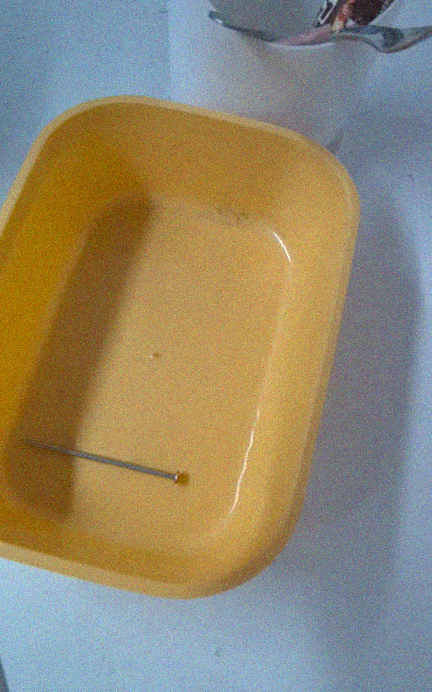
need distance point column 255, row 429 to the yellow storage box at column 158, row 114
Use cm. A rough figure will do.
18 cm
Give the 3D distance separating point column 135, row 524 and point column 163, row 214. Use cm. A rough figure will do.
20 cm
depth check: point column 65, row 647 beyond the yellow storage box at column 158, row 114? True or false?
false
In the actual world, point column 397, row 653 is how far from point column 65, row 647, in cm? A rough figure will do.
17 cm
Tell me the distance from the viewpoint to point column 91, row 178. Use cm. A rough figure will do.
26 cm
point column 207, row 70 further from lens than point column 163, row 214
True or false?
false
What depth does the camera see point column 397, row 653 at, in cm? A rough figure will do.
22 cm
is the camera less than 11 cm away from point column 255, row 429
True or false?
false
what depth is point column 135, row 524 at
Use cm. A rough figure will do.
22 cm
